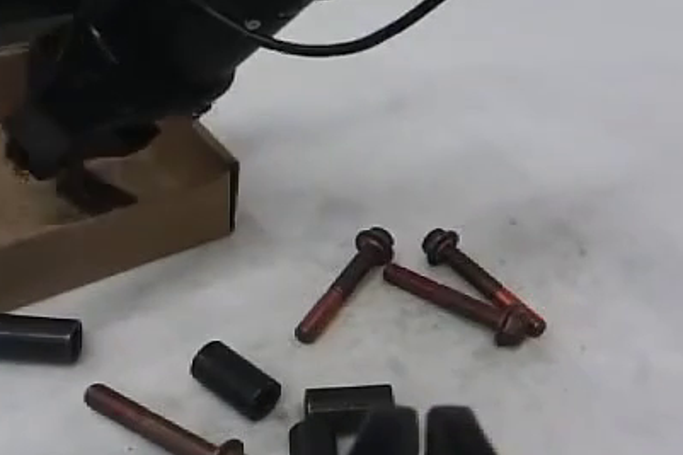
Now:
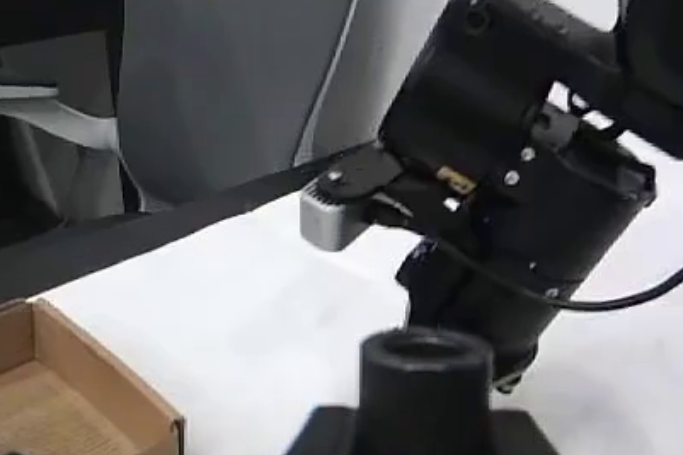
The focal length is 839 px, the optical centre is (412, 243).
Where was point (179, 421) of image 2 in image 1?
[233, 164]
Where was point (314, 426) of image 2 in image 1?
on the gripper
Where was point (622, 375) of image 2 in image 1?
out of view
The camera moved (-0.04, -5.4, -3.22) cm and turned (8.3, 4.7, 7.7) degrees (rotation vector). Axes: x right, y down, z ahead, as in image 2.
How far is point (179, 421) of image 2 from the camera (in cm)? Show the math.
Match in image 1: (233, 164)
Lens distortion: small
With the camera's turn undone = (233, 164) rotated by (-8.3, -4.7, -7.7) degrees = (159, 315)
Parallax in y = 315 − 421 = -106 px
Pixels from centre = 315 − 243 = 72 px
Depth = (focal length × move down − pixels from centre × move ahead) ÷ parallax = (839 × (-5.4) − 72 × (-3.22)) ÷ (-106) = (-4530.6 − (-231.84)) ÷ (-106) = -4298.76 ÷ (-106) = 40.6 cm
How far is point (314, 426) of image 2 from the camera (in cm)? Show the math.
Match in image 1: it moves with the camera, so can't triangulate
Depth ≈ 10.7 cm
